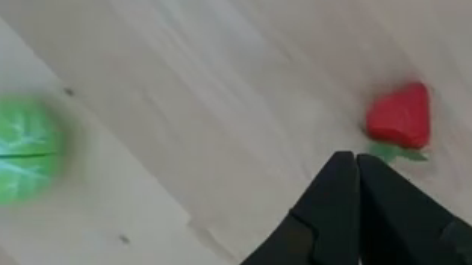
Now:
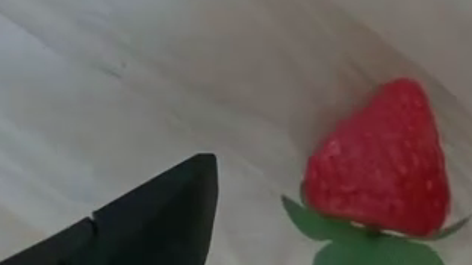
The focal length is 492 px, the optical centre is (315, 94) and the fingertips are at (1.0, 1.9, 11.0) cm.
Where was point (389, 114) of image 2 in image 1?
[410, 96]
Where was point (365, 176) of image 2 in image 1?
[397, 116]
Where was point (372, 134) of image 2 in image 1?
[402, 99]
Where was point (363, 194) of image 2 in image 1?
[395, 124]
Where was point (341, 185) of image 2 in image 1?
[385, 123]
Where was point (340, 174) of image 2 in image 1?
[385, 119]
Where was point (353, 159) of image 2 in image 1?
[391, 113]
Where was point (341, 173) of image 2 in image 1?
[385, 118]
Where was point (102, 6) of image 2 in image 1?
[292, 24]
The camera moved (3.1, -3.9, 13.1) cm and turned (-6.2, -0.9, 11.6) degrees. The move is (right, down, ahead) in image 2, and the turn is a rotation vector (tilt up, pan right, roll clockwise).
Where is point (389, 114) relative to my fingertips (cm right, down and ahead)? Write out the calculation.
Same point in image 1: (410, 96)
Lens distortion: small
Without the rotation = (410, 96) rotated by (6.2, 0.9, -11.6) degrees = (412, 23)
Disparity in y = 23 - 114 = -91 px
Pixels from centre = 23 - 94 = -71 px
Depth = (focal length * move down - pixels from centre * move ahead) / disparity = (492 * (-3.9) - (-71) * 13.1) / (-91) = (-1918.8 - (-930.1)) / (-91) = -988.7 / (-91) = 10.9 cm
Right of the camera = (x - centre x) * depth / focal length = (389 - 315) * 10.9 / 492 = 1.6 cm
Down from the camera = (y - centre y) * depth / focal length = (114 - 94) * 10.9 / 492 = 0.4 cm
Offset = (right, down, depth) - fingertips = (1.6, 0.4, 10.9) - (1.0, 1.9, 11.0) = (0.6, -1.5, -0.1) cm
If I closed now, would that point be between the fingertips? maybe
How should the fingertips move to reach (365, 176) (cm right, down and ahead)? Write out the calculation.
Same point in image 1: (397, 116)
Lens distortion: small
Without the rotation = (397, 116) rotated by (6.2, 0.9, -11.6) degrees = (403, 45)
Disparity in y = 45 - 176 = -131 px
Pixels from centre = 45 - 94 = -49 px
Depth = (focal length * move down - pixels from centre * move ahead) / disparity = (492 * (-3.9) - (-49) * 13.1) / (-131) = (-1918.8 - (-641.9)) / (-131) = -1276.9 / (-131) = 9.7 cm
Right of the camera = (x - centre x) * depth / focal length = (365 - 315) * 9.7 / 492 = 1.0 cm
Down from the camera = (y - centre y) * depth / focal length = (176 - 94) * 9.7 / 492 = 1.6 cm
Offset = (right, down, depth) - fingertips = (1.0, 1.6, 9.7) - (1.0, 1.9, 11.0) = (0.0, -0.3, -1.3) cm
If I closed now, would that point be between the fingertips? yes
